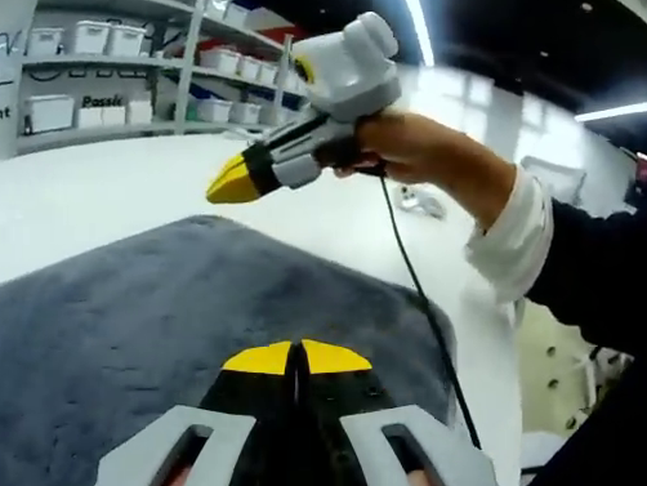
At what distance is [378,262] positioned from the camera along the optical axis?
0.257 m

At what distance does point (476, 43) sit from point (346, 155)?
542.0 cm

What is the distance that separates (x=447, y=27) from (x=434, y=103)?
174.2cm

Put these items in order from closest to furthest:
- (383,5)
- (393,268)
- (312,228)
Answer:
(393,268), (312,228), (383,5)

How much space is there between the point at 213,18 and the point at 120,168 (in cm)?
248.6

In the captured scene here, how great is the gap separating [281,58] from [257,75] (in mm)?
508

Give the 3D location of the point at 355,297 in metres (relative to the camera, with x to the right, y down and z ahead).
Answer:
(0.024, 0.040, 0.198)

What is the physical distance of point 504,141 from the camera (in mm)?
4292

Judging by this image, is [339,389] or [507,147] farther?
[507,147]

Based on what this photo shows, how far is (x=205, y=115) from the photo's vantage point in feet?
8.411

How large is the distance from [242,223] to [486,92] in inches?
232.03

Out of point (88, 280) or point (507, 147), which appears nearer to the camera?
point (88, 280)

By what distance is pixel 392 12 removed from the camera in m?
3.067

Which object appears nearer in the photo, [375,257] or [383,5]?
[375,257]

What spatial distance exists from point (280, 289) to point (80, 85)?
2857 mm

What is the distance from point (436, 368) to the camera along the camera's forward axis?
143 millimetres

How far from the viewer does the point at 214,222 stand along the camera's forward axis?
274 millimetres

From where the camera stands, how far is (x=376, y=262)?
0.257 m

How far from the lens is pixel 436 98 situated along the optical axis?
15.377 feet

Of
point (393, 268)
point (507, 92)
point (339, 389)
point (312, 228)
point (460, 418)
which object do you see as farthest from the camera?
point (507, 92)

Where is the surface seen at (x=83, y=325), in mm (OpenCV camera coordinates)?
(-140, 54, 110)

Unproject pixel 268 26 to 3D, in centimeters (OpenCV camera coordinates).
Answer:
(-77.2, -338.7, 323.9)

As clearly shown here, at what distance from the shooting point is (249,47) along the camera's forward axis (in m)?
2.808
